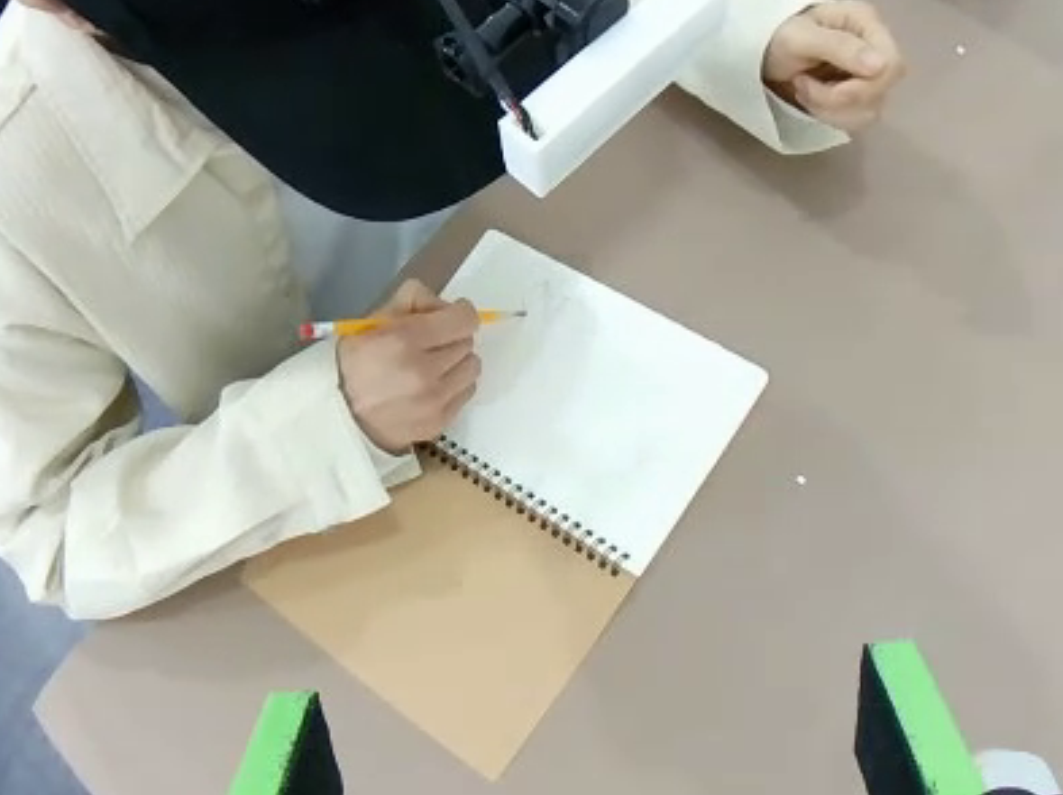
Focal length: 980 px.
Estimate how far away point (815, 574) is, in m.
0.508
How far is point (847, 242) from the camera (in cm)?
56.8
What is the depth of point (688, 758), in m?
0.492
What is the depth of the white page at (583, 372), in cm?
59.8
